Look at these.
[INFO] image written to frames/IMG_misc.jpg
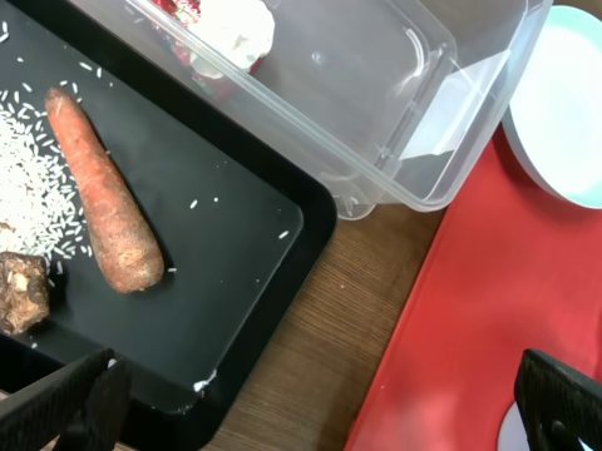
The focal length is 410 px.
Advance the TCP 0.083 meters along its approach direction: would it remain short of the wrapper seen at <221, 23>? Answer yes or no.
yes
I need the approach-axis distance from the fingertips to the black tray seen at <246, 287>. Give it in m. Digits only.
0.166
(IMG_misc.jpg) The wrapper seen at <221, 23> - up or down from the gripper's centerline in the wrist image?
up
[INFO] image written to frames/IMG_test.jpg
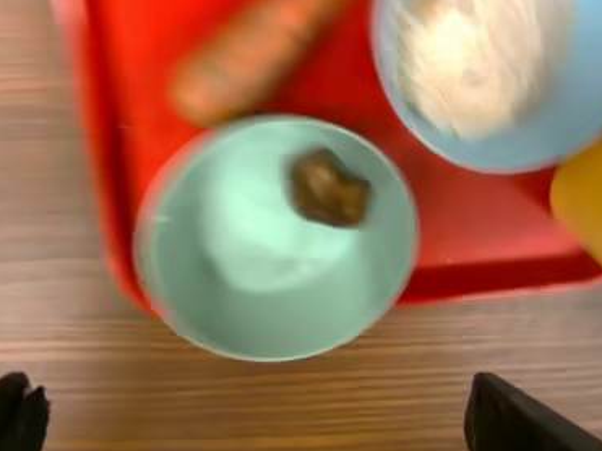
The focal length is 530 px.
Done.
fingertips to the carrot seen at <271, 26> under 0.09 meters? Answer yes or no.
no
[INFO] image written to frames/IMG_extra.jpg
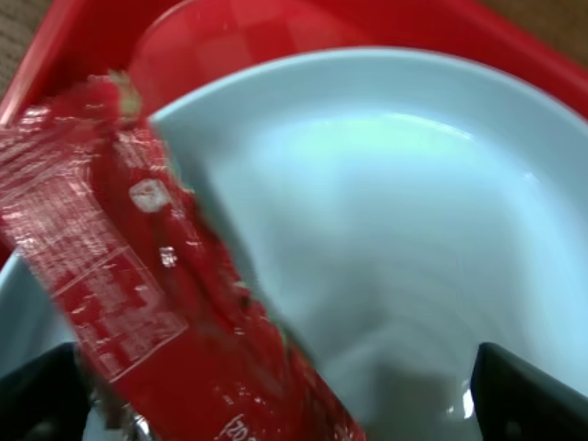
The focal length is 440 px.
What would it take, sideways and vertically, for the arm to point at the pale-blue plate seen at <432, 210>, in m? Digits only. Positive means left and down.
(-0.041, -0.021)
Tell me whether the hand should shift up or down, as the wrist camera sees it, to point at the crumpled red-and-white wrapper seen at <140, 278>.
up
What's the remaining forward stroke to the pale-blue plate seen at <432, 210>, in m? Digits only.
0.035
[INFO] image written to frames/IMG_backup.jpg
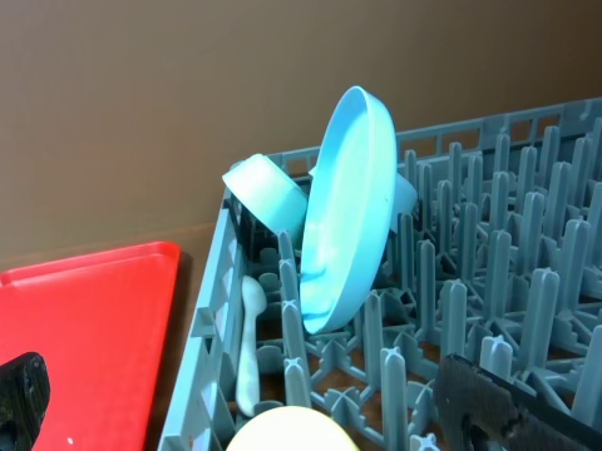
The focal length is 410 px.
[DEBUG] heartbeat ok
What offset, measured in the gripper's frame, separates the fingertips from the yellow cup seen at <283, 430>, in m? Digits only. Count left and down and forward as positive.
(-0.019, +0.097, +0.062)
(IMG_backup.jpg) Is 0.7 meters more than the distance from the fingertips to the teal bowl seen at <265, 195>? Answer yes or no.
yes
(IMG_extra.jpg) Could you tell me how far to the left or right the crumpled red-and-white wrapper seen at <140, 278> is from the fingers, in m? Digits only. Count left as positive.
+0.025
